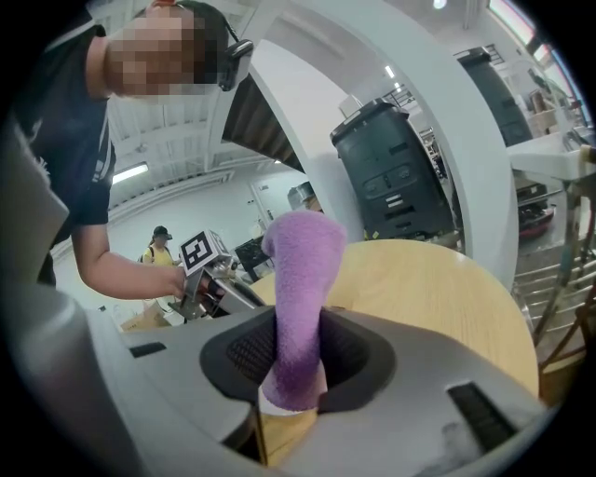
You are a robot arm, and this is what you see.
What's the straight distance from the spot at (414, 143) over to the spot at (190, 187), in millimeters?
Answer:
Around 3567 mm, point to point.
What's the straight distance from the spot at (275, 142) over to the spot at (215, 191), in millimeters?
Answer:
Around 1806 mm, point to point.
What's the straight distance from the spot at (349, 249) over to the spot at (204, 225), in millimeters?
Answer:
Around 3155 mm, point to point.
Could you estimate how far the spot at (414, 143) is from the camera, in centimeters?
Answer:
That's 56.5 cm.
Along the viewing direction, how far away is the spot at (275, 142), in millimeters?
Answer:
I'd say 2165 mm.
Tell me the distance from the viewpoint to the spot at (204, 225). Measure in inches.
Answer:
The depth is 105.6 in.
